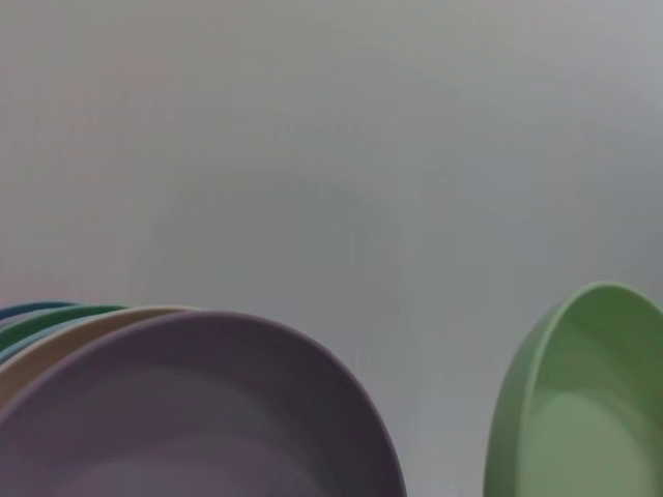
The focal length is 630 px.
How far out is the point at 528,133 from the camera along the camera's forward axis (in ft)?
1.892

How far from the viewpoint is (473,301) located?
546mm

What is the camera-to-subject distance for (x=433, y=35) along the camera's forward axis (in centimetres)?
53.3

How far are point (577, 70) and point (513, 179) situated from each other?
0.427ft

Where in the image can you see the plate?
(580, 409)

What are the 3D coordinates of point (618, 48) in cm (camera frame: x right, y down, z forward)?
(28.9, -20.0, 62.7)

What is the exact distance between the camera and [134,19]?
1.425 ft

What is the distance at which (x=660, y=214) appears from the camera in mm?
647

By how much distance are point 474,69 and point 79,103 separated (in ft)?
1.072

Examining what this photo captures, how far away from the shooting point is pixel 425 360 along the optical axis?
524mm

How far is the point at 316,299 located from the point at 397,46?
0.718 ft

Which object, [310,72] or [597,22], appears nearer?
[310,72]

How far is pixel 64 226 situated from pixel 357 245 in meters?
0.215

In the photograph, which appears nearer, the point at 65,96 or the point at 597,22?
the point at 65,96

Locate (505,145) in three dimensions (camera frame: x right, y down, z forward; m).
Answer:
(0.161, -0.095, 0.566)

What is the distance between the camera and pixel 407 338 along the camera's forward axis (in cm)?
51.8

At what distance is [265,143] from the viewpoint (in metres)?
0.473
